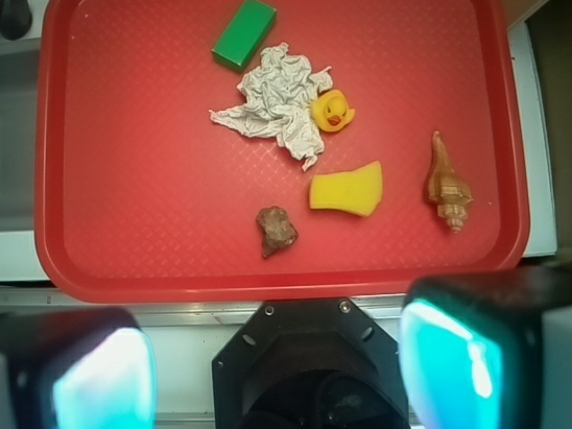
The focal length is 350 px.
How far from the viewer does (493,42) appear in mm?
305

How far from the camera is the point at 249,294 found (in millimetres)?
278

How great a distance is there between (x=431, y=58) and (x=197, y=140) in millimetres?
230

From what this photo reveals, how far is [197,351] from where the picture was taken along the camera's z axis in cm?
29.9

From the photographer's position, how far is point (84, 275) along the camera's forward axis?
289mm

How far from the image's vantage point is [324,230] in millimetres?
302

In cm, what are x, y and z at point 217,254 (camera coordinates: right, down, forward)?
(-5.9, 3.4, 29.7)

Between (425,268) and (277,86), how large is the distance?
0.671 feet

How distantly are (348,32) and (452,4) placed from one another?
0.361 ft

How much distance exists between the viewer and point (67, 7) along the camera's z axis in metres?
0.298

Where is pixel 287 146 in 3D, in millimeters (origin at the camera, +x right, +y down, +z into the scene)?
(1, -59, 298)

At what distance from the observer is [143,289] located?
27.8cm

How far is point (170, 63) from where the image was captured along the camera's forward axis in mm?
307

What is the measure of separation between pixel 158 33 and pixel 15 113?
0.160 meters

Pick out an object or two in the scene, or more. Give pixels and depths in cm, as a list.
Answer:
- crumpled white paper (279, 100): 29.6 cm
- yellow sponge wedge (347, 190): 29.4 cm
- shell (448, 186): 28.3 cm
- brown-grey rock (276, 230): 28.4 cm
- tray (150, 212): 29.8 cm
- yellow rubber duck (333, 112): 29.7 cm
